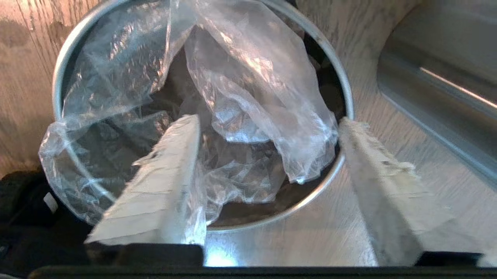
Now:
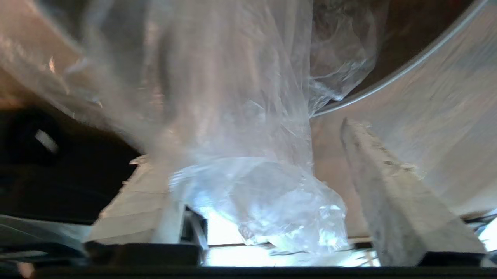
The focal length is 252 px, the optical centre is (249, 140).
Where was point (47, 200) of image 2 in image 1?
[42, 260]
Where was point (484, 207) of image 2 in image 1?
out of view
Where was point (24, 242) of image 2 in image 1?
out of view
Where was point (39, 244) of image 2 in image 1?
out of view
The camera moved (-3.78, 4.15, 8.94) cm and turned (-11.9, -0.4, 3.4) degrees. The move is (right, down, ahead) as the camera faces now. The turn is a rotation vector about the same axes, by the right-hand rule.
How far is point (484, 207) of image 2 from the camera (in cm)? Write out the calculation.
Same point in image 1: out of view, so can't triangulate
Estimated depth: about 95.5 cm
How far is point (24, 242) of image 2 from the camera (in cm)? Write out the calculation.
Same point in image 1: out of view, so can't triangulate
Estimated depth: about 37.6 cm
